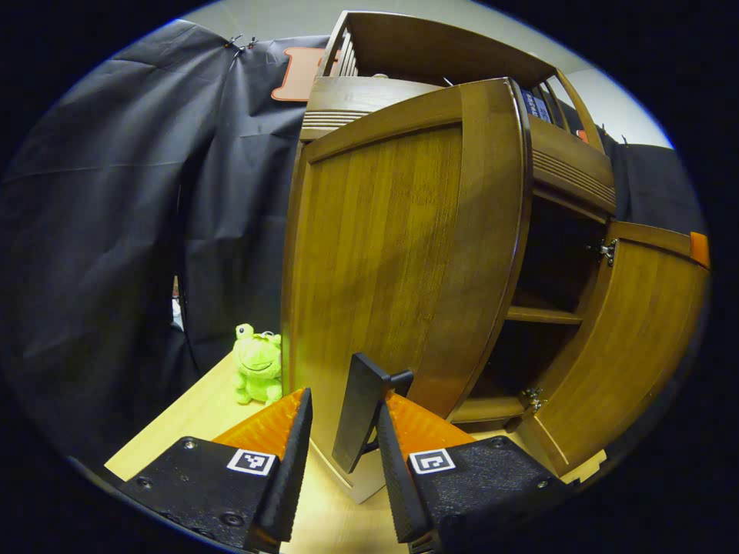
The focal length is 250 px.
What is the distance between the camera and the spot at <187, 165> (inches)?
About 15.9 in from the camera.
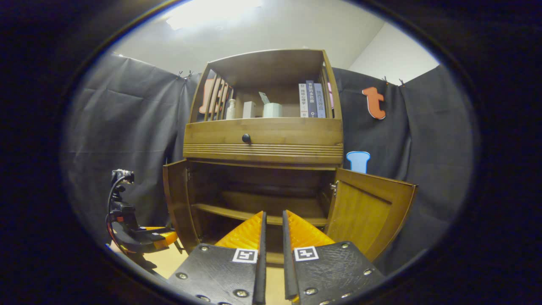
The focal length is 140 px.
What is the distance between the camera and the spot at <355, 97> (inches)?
About 25.5 in from the camera.
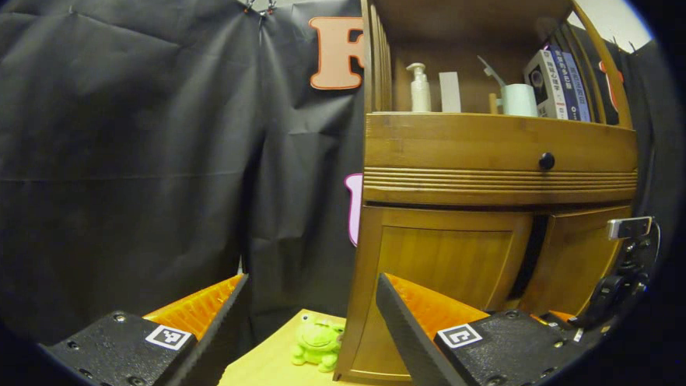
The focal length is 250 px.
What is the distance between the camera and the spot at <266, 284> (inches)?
About 28.2 in from the camera.
